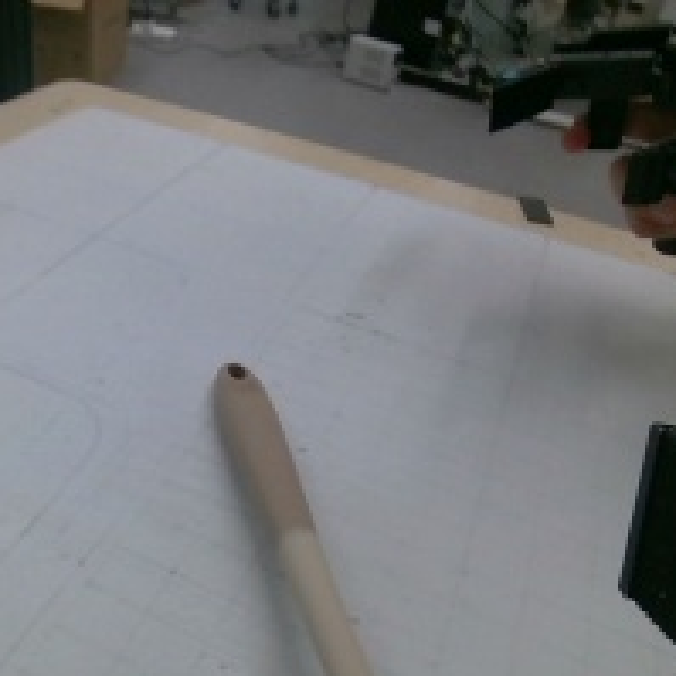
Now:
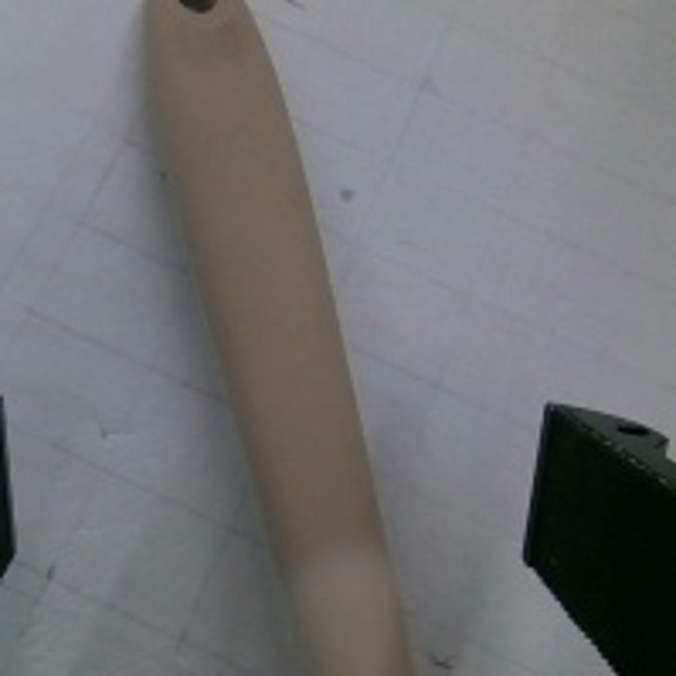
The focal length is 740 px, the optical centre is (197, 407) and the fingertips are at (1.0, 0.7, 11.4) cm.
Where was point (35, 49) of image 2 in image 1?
[169, 392]
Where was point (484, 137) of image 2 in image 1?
[363, 433]
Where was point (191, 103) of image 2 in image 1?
[237, 404]
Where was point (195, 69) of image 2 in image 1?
[238, 394]
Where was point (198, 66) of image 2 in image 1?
[239, 394]
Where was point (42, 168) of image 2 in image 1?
[171, 431]
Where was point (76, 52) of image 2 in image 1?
[186, 394]
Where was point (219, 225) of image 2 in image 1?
[249, 441]
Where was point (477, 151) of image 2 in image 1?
[360, 438]
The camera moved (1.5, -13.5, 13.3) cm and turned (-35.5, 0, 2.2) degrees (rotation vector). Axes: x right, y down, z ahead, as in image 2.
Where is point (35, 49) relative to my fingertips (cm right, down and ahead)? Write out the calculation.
Match in image 1: (169, 392)
Lens distortion: small
Without the rotation = (169, 392) rotated by (35.5, 0, -2.2) degrees = (151, -142)
Parallax in y = -142 - 49 = -191 px
Pixels from centre = -142 - 407 = -549 px
Depth = (focal length × move down - pixels from centre × move ahead) / parallax = (740 × (-13.5) - (-549) × 13.3) / (-191) = (-9990 - (-7301.7)) / (-191) = -2688.3 / (-191) = 14.1 cm
Right of the camera = (x - centre x) × depth / focal length = (35 - 197) × 14.1 / 740 = -3.1 cm
Down from the camera = (y - centre y) × depth / focal length = (49 - 407) × 14.1 / 740 = -6.8 cm
From the fingertips = (right, down, depth) - fingertips = (-3.1, -6.8, 14.1) - (1.0, 0.7, 11.4) = (-4.1, -7.5, 2.7) cm
Between the fingers? no
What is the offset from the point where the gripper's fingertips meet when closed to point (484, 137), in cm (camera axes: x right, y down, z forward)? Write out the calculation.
Match in image 1: (363, 433)
Lens distortion: small
Without the rotation = (363, 433) rotated by (35.5, 0, -2.2) degrees = (387, -91)
Parallax in y = -91 - 137 = -228 px
Pixels from centre = -91 - 407 = -498 px
Depth = (focal length × move down - pixels from centre × move ahead) / parallax = (740 × (-13.5) - (-498) × 13.3) / (-228) = (-9990 - (-6623.4)) / (-228) = -3366.6 / (-228) = 14.8 cm
Right of the camera = (x - centre x) × depth / focal length = (484 - 197) × 14.8 / 740 = 5.7 cm
Down from the camera = (y - centre y) × depth / focal length = (137 - 407) × 14.8 / 740 = -5.4 cm
From the fingertips = (right, down, depth) - fingertips = (5.7, -5.4, 14.8) - (1.0, 0.7, 11.4) = (4.7, -6.1, 3.4) cm
Between the fingers? no
